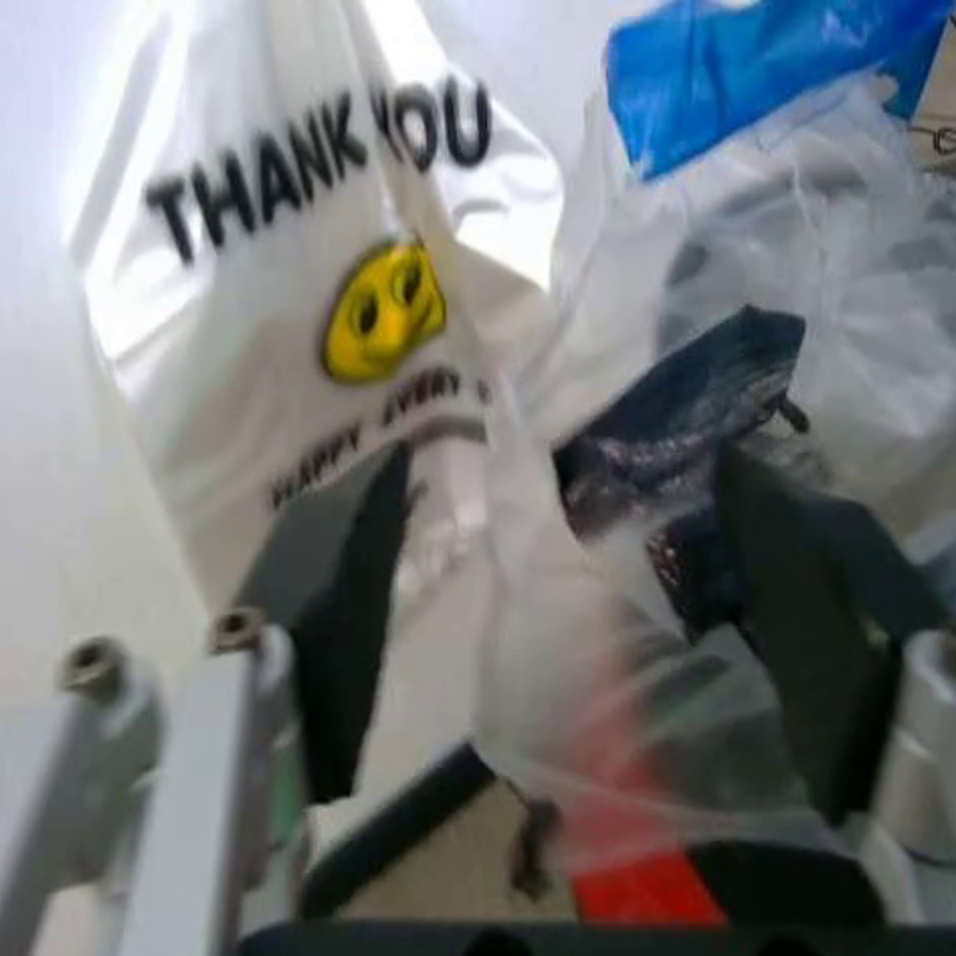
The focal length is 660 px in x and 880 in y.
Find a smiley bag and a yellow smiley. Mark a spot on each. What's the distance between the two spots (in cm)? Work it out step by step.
Smiley bag: pixel (316, 203), depth: about 38.2 cm
Yellow smiley: pixel (387, 314), depth: about 43.2 cm
Offset across the image: about 5.0 cm
Depth offset = 43.2 - 38.2 = 5.0 cm
Straight-line distance = sqrt(offset across the image^2 + depth offset^2) = sqrt(5.0^2 + 5.0^2) = 7.1 cm
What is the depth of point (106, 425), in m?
0.369
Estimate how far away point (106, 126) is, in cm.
33.1
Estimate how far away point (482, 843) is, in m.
0.588
